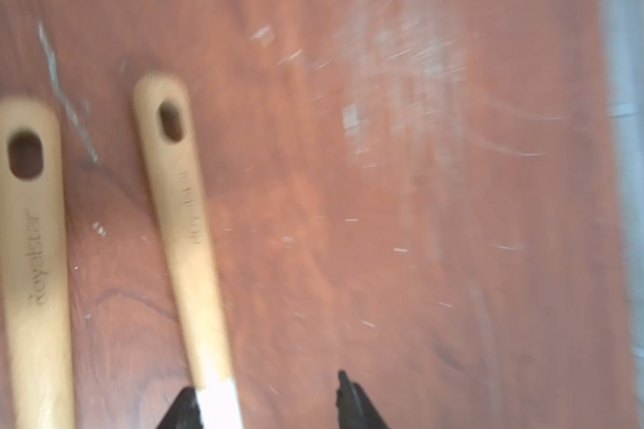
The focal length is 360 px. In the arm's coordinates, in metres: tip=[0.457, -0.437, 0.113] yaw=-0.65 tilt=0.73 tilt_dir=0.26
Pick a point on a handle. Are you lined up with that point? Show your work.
Handle: pixel (25, 149)
Going straight down, the gripper lands at: (190, 327)
Error right in the image ≈ -0.065 m
Error up in the image ≈ 0.070 m
Image right, in the arm's axes = (cos(yaw), sin(yaw)) = (cos(-0.65), sin(-0.65)) = (0.796, -0.605)
Image up, in the arm's axes = (-sin(yaw), cos(yaw)) = (0.605, 0.796)
Move = error right * image right + error up * image up = -0.065 * (0.796, -0.605) + 0.070 * (0.605, 0.796) = (-0.009, 0.095) m
Target = tip + move = (0.457, -0.437) + (-0.009, 0.095) = (0.448, -0.342) m
Length of the move = sqrt((-0.009)^2 + 0.095^2) = 0.095 m
Lined up (within 0.02 m)? 0.095 >= 0.02, so no
